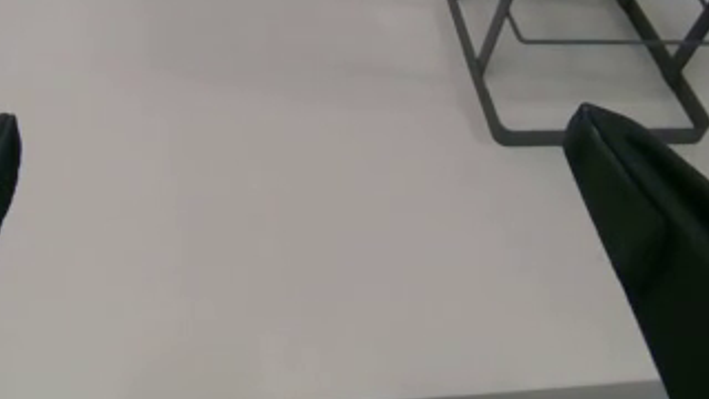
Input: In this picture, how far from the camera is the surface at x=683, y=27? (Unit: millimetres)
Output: Looks like 471mm.
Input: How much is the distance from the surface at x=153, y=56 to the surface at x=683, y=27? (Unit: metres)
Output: Straight line: 0.321m.
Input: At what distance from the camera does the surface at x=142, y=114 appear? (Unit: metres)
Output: Maybe 0.374m.
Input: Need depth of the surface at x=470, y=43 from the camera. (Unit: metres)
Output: Roughly 0.432m from the viewpoint.
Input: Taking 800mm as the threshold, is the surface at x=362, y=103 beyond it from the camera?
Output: No
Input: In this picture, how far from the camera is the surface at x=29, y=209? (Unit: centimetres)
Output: Maybe 32.6cm.
